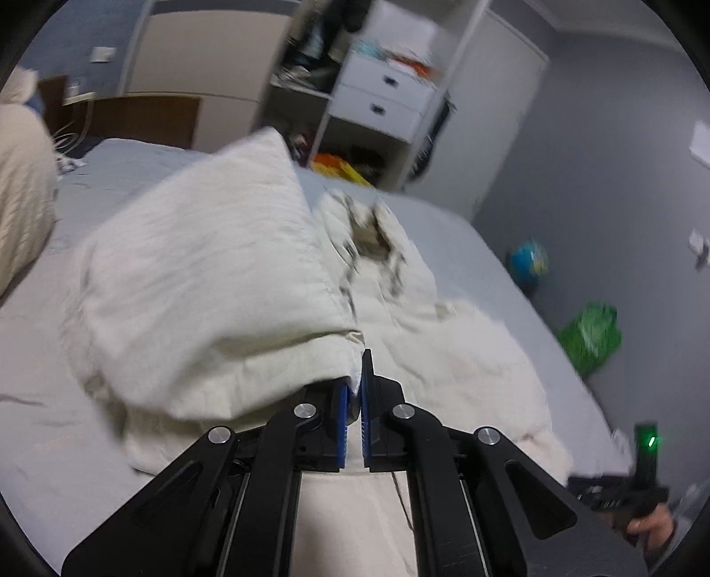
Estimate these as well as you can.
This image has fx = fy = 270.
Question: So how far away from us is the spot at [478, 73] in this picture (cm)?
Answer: 142.1 centimeters.

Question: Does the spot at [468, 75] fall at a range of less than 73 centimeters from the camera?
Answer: No.

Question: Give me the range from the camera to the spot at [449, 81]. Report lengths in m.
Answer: 1.078 meters.

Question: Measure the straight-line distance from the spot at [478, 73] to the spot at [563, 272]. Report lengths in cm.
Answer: 158.0 centimeters.

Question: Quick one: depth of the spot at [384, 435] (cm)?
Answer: 6.7 centimeters.

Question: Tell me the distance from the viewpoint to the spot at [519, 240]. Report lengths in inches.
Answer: 68.2 inches.

